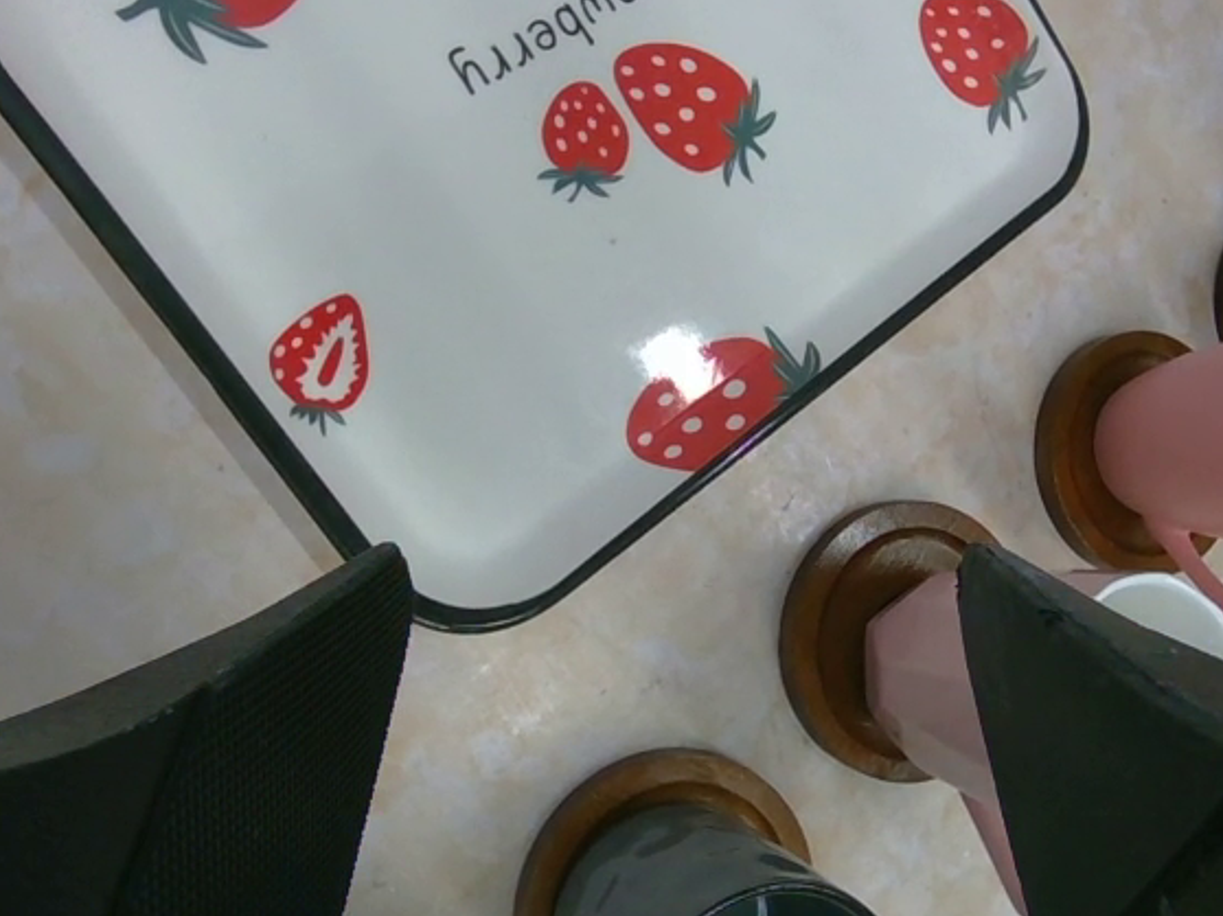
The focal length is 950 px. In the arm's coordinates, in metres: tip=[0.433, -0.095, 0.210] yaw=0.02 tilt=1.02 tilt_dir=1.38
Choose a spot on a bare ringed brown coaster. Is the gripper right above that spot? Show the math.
Bare ringed brown coaster: at (1103, 533)
Where the gripper would land: (514, 562)
Error right in the image ≈ 0.252 m
Error up in the image ≈ 0.012 m
Image right, in the arm's axes = (cos(yaw), sin(yaw)) = (cos(0.02), sin(0.02)) = (1.000, 0.020)
Image up, in the arm's axes = (-sin(yaw), cos(yaw)) = (-0.020, 1.000)
Move = error right * image right + error up * image up = 0.252 * (1.000, 0.020) + 0.012 * (-0.020, 1.000) = (0.252, 0.017) m
Target = tip + move = (0.433, -0.095) + (0.252, 0.017) = (0.685, -0.078) m
Distance to move = sqrt(0.252^2 + 0.017^2) = 0.253 m
Lined up (within 0.02 m)? 0.253 >= 0.02, so no
